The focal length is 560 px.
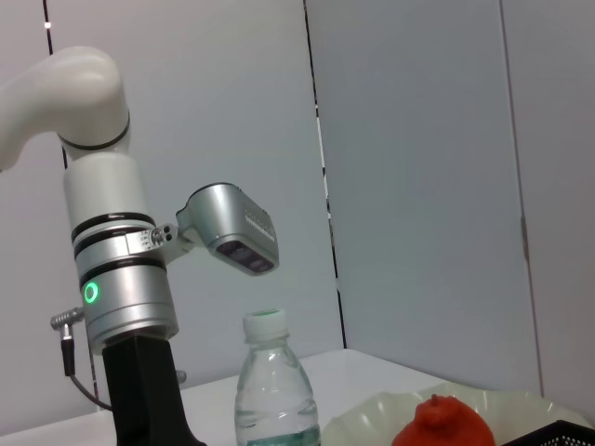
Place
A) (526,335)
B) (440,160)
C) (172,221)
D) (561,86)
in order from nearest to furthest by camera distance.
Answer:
(561,86)
(526,335)
(440,160)
(172,221)

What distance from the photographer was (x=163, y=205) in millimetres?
870

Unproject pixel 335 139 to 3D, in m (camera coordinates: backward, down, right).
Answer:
(-0.934, -0.141, 0.052)

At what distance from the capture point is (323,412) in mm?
692

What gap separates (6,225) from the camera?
2.573ft

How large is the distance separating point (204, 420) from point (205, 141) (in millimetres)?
423

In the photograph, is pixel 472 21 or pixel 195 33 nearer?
pixel 472 21

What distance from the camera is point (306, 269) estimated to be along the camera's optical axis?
96.0 centimetres

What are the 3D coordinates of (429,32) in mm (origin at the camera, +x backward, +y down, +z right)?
(-713, -241, 158)

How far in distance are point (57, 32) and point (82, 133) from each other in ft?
1.64

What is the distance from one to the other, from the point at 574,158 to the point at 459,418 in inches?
10.91

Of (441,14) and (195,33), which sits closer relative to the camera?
(441,14)

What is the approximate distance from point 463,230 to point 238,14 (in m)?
0.52

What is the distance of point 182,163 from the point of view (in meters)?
0.88

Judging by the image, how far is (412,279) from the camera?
801 millimetres

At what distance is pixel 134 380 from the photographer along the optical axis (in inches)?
13.95

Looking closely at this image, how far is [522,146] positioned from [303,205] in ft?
1.40

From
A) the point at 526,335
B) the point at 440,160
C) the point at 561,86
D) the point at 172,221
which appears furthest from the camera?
the point at 172,221

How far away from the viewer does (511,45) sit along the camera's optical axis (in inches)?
23.85

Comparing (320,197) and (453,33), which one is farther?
(320,197)

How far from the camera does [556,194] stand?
22.81 inches

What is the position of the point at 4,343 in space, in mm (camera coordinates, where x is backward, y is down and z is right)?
(-778, 163, -410)

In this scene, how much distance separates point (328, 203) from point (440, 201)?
0.28 m
